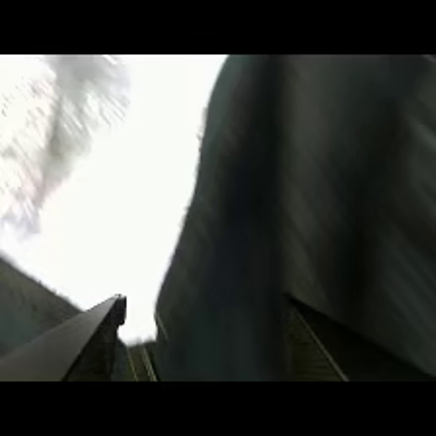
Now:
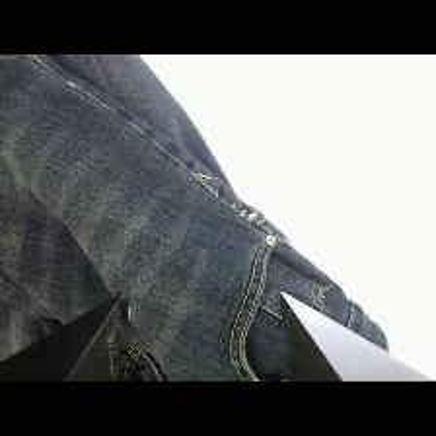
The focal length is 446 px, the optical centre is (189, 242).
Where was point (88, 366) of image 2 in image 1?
on the gripper
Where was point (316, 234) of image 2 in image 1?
out of view
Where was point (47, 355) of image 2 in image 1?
on the gripper
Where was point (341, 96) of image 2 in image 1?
out of view
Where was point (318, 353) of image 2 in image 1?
on the gripper
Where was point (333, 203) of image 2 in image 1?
out of view
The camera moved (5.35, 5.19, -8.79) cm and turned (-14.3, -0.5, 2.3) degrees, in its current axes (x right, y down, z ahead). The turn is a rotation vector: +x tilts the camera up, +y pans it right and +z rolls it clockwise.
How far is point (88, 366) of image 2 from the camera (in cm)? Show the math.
In image 1: it moves with the camera, so can't triangulate
Depth by eye ≈ 14.9 cm
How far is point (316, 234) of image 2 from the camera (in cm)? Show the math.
In image 1: out of view, so can't triangulate
Depth by eye ≈ 37.1 cm
